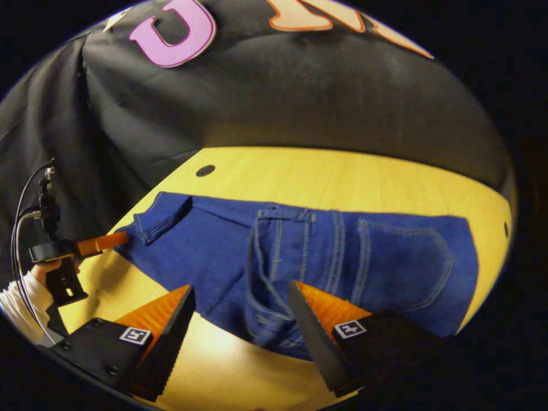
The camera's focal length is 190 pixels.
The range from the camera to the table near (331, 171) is 40 centimeters.
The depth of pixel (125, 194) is 59 centimeters.
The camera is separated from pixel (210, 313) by 21 centimeters.
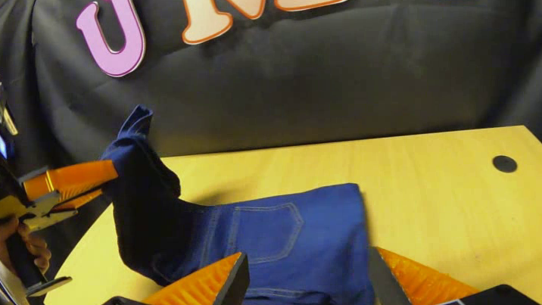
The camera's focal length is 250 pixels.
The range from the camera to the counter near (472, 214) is 27 centimeters.
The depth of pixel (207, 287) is 10 centimeters.
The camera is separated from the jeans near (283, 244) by 32 centimeters.
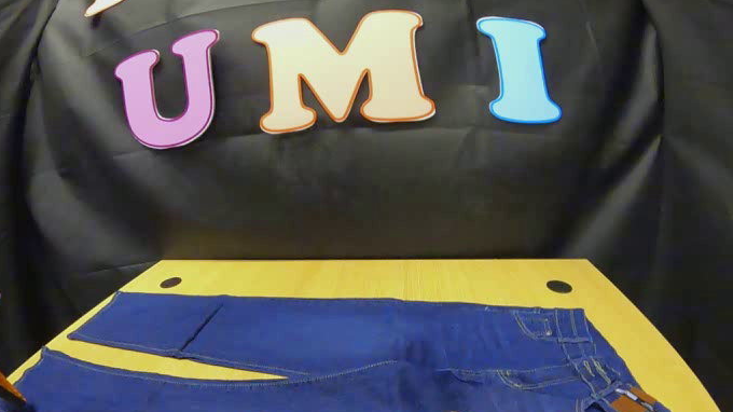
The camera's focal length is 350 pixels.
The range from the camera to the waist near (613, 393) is 27 centimeters.
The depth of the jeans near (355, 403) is 32 centimeters.
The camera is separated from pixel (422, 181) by 73 centimeters.
